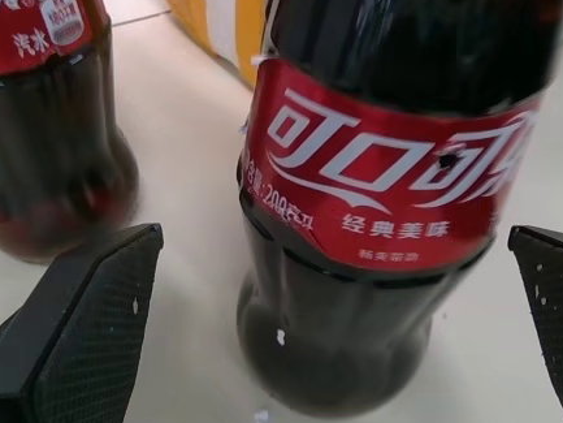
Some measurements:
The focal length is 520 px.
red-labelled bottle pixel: (x=394, y=136)
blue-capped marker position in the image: Not visible.
